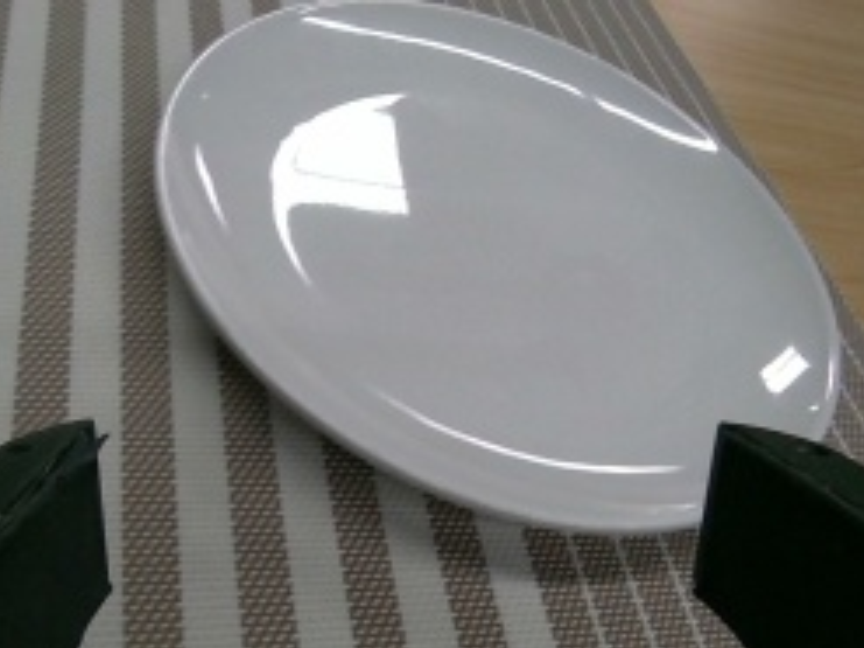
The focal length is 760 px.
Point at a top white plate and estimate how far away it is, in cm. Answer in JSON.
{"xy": [501, 271], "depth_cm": 22.7}
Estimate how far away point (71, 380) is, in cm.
17.1
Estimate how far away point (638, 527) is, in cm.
16.5
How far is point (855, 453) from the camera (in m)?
0.222
